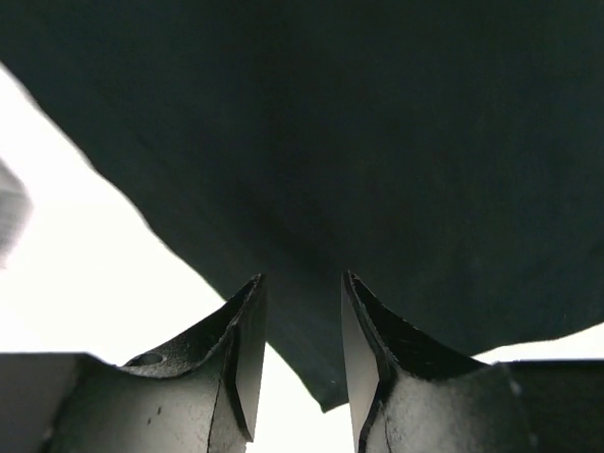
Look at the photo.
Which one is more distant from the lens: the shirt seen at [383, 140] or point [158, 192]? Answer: point [158, 192]
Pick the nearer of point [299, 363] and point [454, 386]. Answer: point [454, 386]
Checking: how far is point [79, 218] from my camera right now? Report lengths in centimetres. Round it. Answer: 17 centimetres
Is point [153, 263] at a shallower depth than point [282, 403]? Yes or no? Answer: yes
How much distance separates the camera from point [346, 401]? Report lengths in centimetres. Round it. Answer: 21 centimetres
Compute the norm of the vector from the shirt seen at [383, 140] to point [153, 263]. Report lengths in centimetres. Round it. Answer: 11 centimetres
